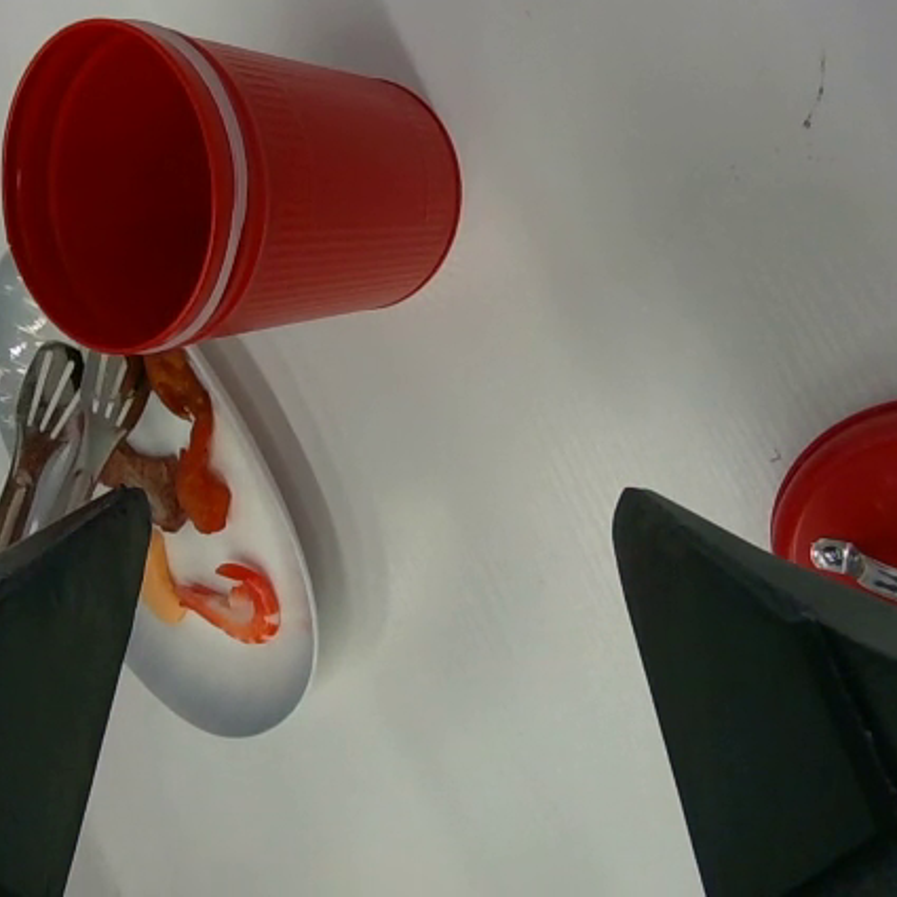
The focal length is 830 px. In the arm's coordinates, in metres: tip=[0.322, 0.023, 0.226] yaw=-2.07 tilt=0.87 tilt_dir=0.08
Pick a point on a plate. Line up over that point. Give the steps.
Plate: pixel (226, 686)
Going straight down, the gripper lands at: (680, 367)
Gap right in the image: about -0.242 m
Gap up in the image: about -0.200 m
Image right, in the arm's axes = (cos(yaw), sin(yaw)) = (cos(-2.07), sin(-2.07)) = (-0.479, -0.878)
Image up, in the arm's axes = (-sin(yaw), cos(yaw)) = (0.878, -0.479)
Move = gap right * image right + gap up * image up = -0.242 * (-0.479, -0.878) + (-0.200) * (0.878, -0.479) = (-0.060, 0.308) m
Target = tip + move = (0.322, 0.023) + (-0.060, 0.308) = (0.262, 0.331) m
Distance to move = sqrt((-0.060)^2 + 0.308^2) = 0.314 m
Lined up to begin with (within 0.02 m)? 0.314 >= 0.02, so no
